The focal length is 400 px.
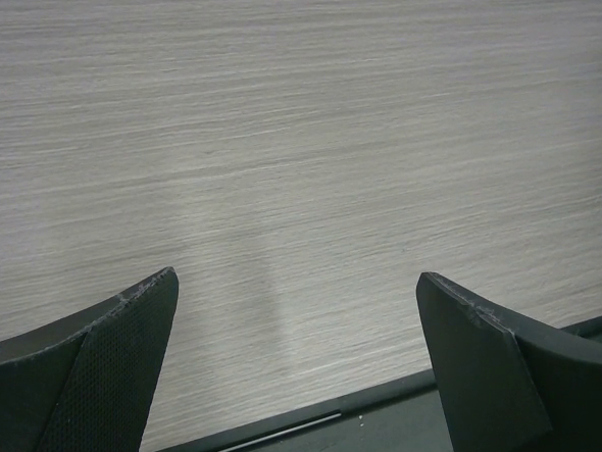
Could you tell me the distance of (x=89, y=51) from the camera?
38.0 cm

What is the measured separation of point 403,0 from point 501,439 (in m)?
0.50

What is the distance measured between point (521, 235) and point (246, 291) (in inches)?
11.97

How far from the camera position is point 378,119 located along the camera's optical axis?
425mm

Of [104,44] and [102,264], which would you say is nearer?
[102,264]

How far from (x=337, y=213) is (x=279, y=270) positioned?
81mm

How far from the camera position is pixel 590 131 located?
0.48 metres

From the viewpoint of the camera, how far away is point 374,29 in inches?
17.68

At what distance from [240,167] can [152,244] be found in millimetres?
106

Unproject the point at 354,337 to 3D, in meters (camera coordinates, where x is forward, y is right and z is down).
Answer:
(0.372, 0.050, 0.104)

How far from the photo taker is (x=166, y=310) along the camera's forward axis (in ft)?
0.46

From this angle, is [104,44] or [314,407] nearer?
[314,407]

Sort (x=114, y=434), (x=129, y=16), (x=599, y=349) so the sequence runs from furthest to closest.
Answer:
(x=129, y=16) > (x=114, y=434) > (x=599, y=349)

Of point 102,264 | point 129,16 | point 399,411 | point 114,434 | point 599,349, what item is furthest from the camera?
point 129,16

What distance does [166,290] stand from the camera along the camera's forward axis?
0.457 ft

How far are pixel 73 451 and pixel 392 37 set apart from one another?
0.48 metres

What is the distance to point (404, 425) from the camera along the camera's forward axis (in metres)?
0.36

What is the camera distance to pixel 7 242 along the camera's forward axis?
33.2 cm

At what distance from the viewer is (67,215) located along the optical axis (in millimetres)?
346

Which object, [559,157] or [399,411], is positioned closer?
[399,411]

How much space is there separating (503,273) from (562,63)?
0.29 m

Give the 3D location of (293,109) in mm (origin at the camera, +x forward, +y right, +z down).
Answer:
(408, -8, -118)

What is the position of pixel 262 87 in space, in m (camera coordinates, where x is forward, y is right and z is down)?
(0.407, -0.039, -0.140)
